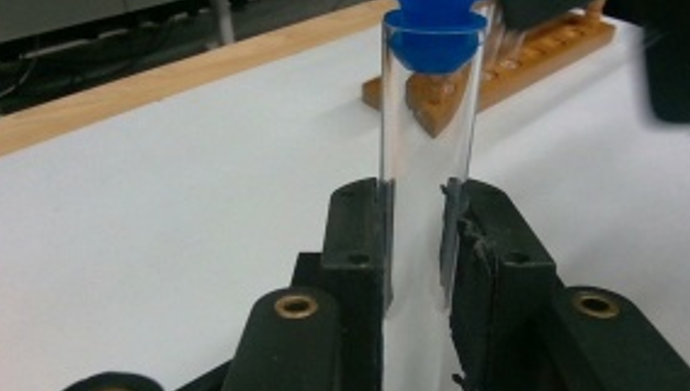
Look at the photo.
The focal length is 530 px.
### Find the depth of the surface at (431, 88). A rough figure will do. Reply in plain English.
About 66 millimeters.

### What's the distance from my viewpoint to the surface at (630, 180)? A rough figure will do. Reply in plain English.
About 307 millimeters from the camera.

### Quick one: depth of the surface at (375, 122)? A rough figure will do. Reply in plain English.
362 millimeters from the camera.

